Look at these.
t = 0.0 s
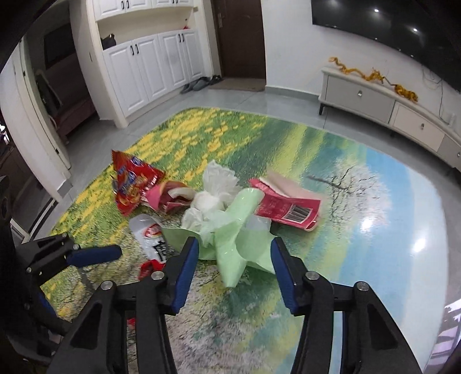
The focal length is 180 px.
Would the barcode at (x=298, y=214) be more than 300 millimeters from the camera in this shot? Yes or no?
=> No.
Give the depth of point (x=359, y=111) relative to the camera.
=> It's roughly 1039 millimeters from the lens.
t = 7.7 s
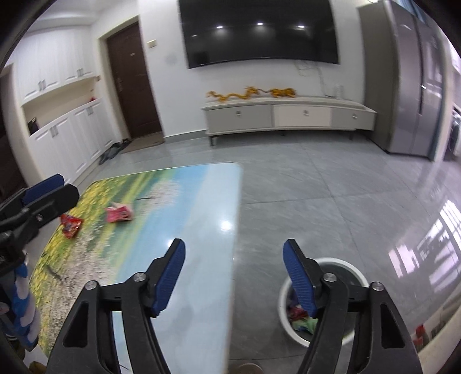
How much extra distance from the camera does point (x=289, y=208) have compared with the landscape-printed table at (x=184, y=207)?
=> by 592 millimeters
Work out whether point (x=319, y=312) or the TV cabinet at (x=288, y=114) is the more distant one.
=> The TV cabinet at (x=288, y=114) is further.
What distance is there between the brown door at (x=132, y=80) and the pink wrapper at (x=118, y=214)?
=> I get 2770 millimeters.
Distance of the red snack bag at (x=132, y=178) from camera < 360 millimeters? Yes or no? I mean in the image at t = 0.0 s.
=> Yes.
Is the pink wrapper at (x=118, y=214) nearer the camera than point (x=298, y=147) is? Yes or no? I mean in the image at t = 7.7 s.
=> Yes.
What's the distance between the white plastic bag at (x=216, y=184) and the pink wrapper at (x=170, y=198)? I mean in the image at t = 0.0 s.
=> It's about 52 millimeters.
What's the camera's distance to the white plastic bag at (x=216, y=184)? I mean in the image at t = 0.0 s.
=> 166 millimeters or so.
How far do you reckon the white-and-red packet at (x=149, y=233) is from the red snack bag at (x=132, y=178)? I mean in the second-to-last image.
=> Best guess: 97 millimeters.
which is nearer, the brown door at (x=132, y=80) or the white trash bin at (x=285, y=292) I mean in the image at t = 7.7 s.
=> The white trash bin is closest.
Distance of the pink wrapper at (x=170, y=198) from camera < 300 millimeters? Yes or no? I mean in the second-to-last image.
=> Yes.
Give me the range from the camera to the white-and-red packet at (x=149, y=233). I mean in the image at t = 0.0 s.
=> Approximately 147 millimeters.
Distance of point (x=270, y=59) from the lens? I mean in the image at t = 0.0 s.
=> The camera is 1363 millimeters from point (x=270, y=59).
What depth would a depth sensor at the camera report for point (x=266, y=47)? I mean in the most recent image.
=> Approximately 1237 millimeters.
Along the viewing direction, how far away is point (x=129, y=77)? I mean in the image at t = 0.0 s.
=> Estimated at 1329 millimeters.
